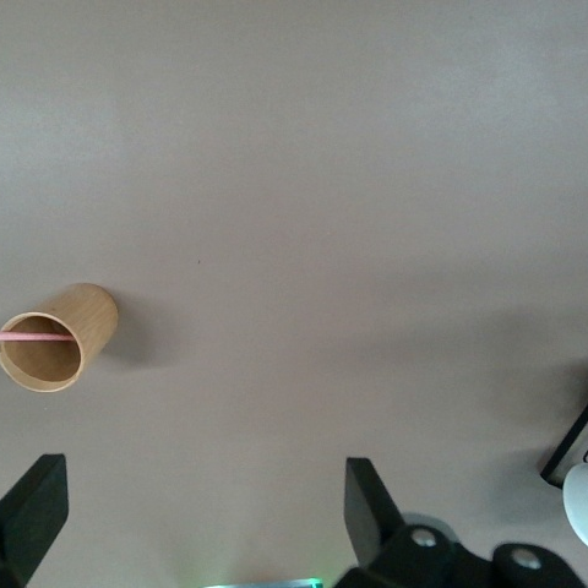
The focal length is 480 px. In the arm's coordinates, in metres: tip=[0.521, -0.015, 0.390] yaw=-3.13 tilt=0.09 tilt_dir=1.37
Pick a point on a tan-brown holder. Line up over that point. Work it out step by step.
Tan-brown holder: pixel (44, 366)
Going straight down, the gripper lands at: (235, 278)
Gap right in the picture ≈ -0.193 m
Gap up in the picture ≈ -0.074 m
Picture right, in the arm's axes = (cos(yaw), sin(yaw)) = (cos(-3.13), sin(-3.13)) = (-1.000, -0.012)
Picture up, in the arm's axes = (-sin(yaw), cos(yaw)) = (0.012, -1.000)
Move = gap right × picture right + gap up × picture up = -0.193 × (-1.000, -0.012) + (-0.074) × (0.012, -1.000) = (0.192, 0.076) m
Goal = tip + move = (0.521, -0.015) + (0.192, 0.076) = (0.713, 0.061) m
Length of the move = √(0.192² + 0.076²) = 0.206 m
Lined up to begin with (within 0.02 m)? 0.206 ≥ 0.02, so no
